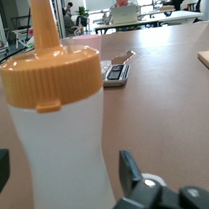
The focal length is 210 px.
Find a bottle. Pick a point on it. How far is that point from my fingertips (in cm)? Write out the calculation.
Where the fingertips would meet: pixel (65, 156), depth ≈ 16.4 cm
Bottle: pixel (62, 150), depth ≈ 11.3 cm
Forward = object depth - fingertip depth = 11.3 - 16.4 = -5.1 cm
Right of the fingertips ≈ 0.2 cm
Down from the fingertips ≈ -2.2 cm
Total distance = √(forward² + right² + down²) = √((-5.1)² + 0.2² + (-2.2)²) = 5.6 cm
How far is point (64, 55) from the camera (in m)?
0.105
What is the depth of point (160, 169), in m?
0.233
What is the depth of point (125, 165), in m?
0.128
